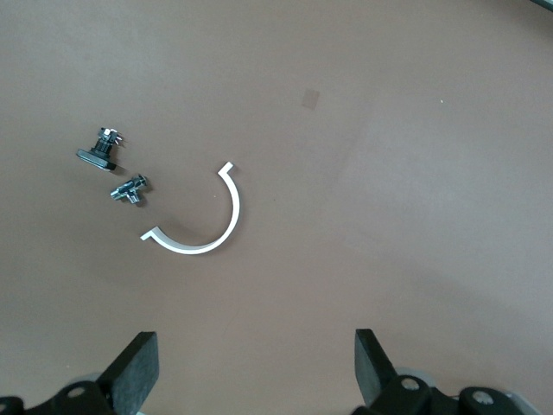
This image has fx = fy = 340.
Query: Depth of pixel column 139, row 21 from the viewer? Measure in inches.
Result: Roughly 20.4 inches.
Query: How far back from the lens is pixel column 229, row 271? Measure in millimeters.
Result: Maybe 581 millimeters.
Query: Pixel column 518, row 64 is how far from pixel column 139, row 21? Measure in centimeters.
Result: Around 60.6 centimeters, point to point.
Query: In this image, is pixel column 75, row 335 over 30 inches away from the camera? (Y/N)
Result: N
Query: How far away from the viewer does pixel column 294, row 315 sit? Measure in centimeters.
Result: Pixel column 294, row 315 sits about 59.4 centimeters away.
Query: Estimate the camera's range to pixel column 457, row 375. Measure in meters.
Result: Close to 0.615 meters.
